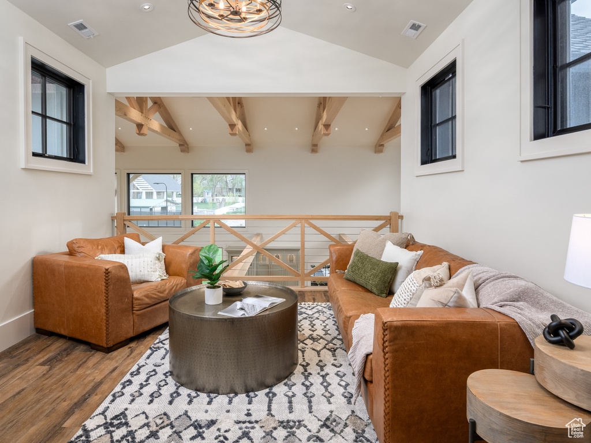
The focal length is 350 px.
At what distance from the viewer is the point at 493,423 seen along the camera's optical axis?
1.02m

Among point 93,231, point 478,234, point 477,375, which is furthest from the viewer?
point 93,231

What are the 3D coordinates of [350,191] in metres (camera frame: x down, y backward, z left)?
(-0.67, -7.82, -1.22)

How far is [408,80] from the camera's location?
13.1ft

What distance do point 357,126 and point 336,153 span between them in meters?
0.88

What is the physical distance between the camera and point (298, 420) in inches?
69.2

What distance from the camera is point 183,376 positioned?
2.06 meters

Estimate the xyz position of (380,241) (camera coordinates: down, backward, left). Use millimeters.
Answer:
(188, -3230, -781)

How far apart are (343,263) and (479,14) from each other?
2.27 metres

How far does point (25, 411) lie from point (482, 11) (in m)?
3.72

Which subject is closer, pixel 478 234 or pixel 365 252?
pixel 478 234

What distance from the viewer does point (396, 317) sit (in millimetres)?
1376

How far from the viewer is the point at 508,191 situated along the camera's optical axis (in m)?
2.21

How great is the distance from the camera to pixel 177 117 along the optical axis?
22.5 feet

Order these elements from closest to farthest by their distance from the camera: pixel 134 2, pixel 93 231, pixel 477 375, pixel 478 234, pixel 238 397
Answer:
pixel 477 375 < pixel 238 397 < pixel 478 234 < pixel 134 2 < pixel 93 231

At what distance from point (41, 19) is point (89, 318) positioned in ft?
8.23

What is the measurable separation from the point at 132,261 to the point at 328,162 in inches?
216

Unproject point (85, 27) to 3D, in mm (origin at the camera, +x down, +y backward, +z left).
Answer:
(-1752, -3178, 1897)

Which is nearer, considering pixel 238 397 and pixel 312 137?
pixel 238 397

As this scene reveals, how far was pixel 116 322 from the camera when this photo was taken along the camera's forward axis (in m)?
2.58

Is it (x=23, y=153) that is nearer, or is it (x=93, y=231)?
(x=23, y=153)

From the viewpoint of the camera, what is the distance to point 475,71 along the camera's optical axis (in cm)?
259

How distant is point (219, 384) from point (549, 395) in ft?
5.10
